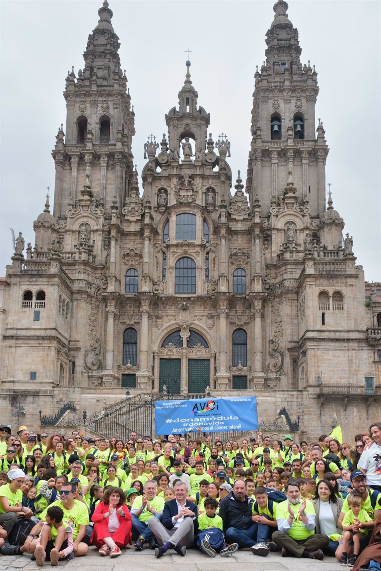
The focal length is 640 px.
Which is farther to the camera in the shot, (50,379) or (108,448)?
(50,379)

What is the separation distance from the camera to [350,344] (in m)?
39.6

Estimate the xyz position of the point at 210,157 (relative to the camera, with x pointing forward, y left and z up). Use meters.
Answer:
(49.56, -1.54, 9.89)

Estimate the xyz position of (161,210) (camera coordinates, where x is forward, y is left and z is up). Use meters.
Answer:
(48.53, 2.19, 5.63)

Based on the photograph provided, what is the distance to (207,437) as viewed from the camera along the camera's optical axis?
25219mm

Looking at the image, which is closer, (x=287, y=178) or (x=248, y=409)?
(x=248, y=409)

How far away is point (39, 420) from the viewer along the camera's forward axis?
36312 millimetres

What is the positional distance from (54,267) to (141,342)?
27.2 feet

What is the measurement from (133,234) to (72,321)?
824 cm

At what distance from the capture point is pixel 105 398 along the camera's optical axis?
1491 inches

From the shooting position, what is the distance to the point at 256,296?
44.9m

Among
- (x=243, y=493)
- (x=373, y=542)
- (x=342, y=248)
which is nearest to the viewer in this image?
(x=373, y=542)

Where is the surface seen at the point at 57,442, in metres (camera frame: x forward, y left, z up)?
(15.45, 3.19, -3.78)

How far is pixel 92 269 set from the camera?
1826 inches

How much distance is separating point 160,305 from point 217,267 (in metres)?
5.08

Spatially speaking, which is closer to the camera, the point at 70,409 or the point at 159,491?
the point at 159,491

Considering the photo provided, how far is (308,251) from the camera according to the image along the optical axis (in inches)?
1647

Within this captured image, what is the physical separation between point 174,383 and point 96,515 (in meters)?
33.1

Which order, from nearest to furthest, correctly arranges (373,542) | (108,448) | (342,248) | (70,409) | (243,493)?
(373,542)
(243,493)
(108,448)
(70,409)
(342,248)

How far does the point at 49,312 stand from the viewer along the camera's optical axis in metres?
40.5

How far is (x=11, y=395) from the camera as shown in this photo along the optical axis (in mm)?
37062

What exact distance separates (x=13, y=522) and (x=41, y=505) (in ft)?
2.87

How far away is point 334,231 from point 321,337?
9.48 m
